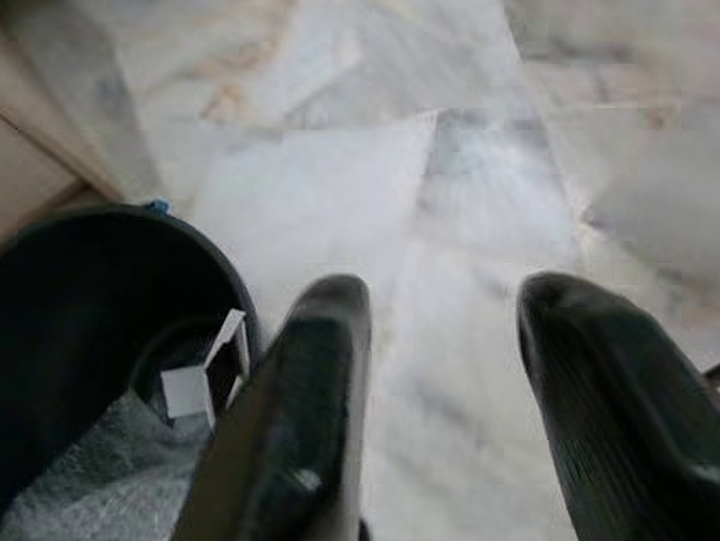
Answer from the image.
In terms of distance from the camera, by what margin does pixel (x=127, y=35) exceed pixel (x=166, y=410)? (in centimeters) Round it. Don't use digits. thirteen centimetres
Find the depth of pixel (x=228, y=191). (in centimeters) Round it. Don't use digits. seventy-nine centimetres
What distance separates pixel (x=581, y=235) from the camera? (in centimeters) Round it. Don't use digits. seventy-four centimetres
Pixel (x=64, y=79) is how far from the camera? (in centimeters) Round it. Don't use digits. eighty-four centimetres
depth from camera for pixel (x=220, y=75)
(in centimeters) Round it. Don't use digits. eighty-three centimetres
